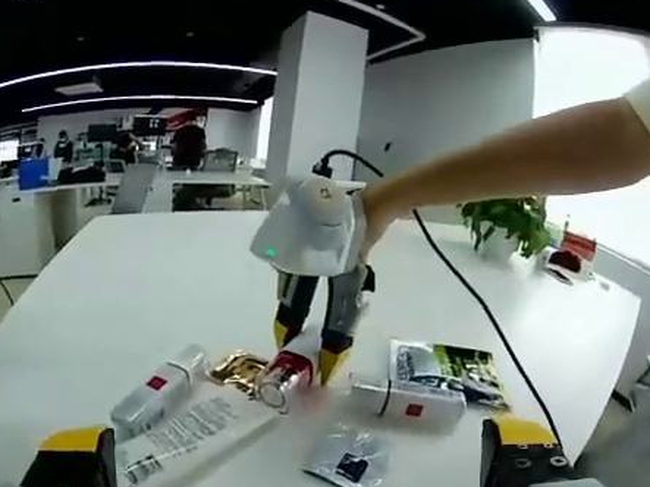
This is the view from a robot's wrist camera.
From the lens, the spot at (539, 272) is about 38.3 in away.
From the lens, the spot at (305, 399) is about 10.6 in away.
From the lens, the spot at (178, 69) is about 173.8 in away.
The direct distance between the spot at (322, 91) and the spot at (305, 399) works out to 117.8 in.
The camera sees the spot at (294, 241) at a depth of 8.4 in.
